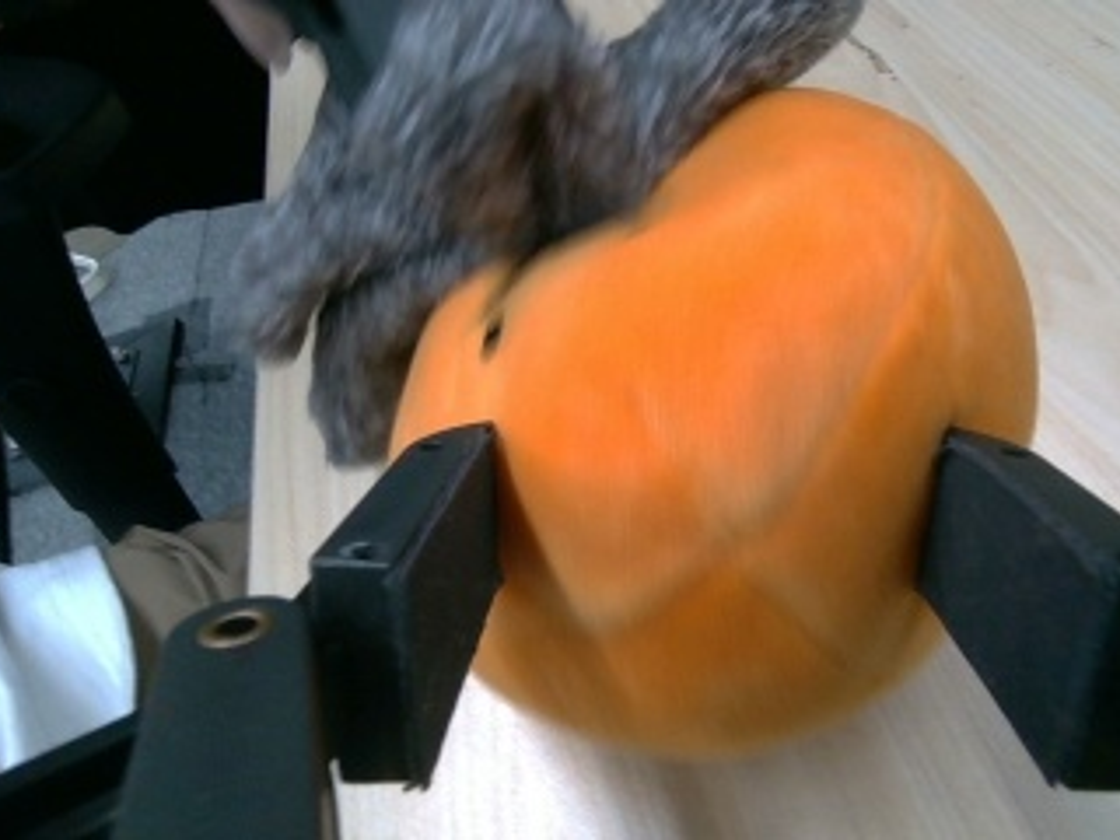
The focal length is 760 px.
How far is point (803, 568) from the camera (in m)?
0.089
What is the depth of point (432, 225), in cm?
11.6
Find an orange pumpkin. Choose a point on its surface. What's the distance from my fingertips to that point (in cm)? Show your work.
Where the fingertips would meet: pixel (696, 464), depth ≈ 11.2 cm
Orange pumpkin: pixel (722, 369), depth ≈ 8.4 cm
Forward = object depth - fingertip depth = 8.4 - 11.2 = -2.8 cm
Right of the fingertips ≈ 0.1 cm
Down from the fingertips ≈ -1.2 cm
Total distance = √(forward² + right² + down²) = √((-2.8)² + 0.1² + (-1.2)²) = 3.0 cm
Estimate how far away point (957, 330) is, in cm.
9.1
